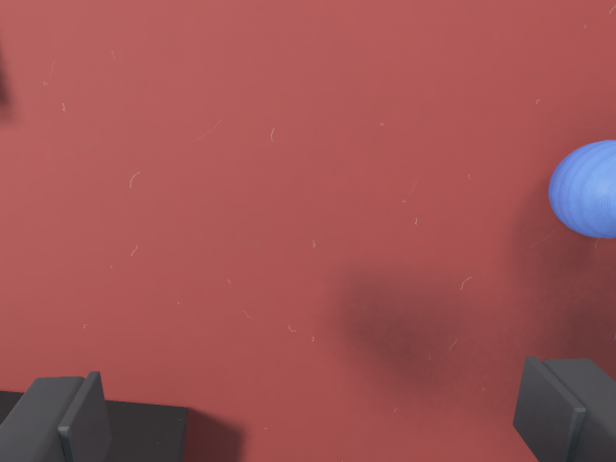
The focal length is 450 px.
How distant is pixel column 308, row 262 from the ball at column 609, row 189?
0.130 m
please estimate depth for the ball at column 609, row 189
0.193 m
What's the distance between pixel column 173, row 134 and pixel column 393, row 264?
0.125 m
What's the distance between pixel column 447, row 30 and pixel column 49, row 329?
0.238 m
